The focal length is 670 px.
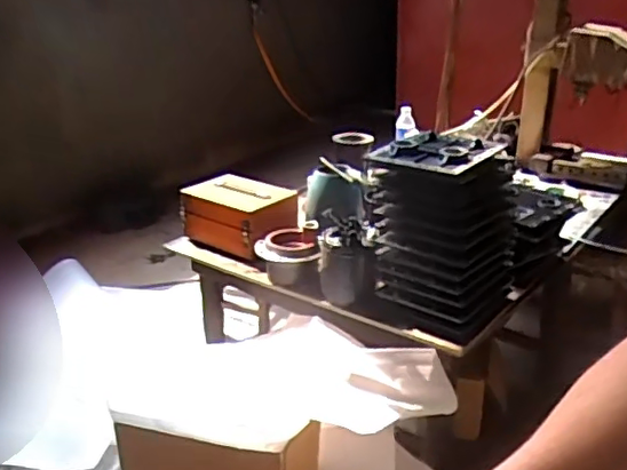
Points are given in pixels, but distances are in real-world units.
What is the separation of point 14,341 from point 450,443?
4.686 ft

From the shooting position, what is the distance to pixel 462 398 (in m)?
1.807

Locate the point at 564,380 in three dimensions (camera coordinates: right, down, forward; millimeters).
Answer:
(817, 474, 2198)

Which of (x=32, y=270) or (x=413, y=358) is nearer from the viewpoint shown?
(x=413, y=358)

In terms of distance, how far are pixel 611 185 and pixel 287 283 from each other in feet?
4.242

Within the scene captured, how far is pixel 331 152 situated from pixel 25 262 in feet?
3.398

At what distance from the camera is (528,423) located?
1891 millimetres

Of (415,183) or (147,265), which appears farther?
(147,265)

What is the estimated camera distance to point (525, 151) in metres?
2.639

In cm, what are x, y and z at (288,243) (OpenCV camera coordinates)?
(-6.0, 1.9, 160.1)

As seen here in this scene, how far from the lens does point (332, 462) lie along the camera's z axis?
66.96 inches

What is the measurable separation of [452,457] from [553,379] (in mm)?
582

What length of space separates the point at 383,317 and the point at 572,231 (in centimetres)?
85.7

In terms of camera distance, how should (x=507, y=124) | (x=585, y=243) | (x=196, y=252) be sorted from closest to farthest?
(x=196, y=252) → (x=585, y=243) → (x=507, y=124)

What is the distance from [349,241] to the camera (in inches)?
57.24

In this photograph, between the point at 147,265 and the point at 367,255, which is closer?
the point at 367,255

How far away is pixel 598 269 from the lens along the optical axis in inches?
83.85

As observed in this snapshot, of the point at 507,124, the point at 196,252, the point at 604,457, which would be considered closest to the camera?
the point at 604,457

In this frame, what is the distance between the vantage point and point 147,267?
2853mm

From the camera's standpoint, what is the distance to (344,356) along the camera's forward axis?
1.465 metres

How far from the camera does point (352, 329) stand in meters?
1.474

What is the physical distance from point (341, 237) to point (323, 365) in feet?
0.948

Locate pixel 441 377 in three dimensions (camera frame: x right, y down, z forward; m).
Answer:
(0.268, 0.301, 1.410)
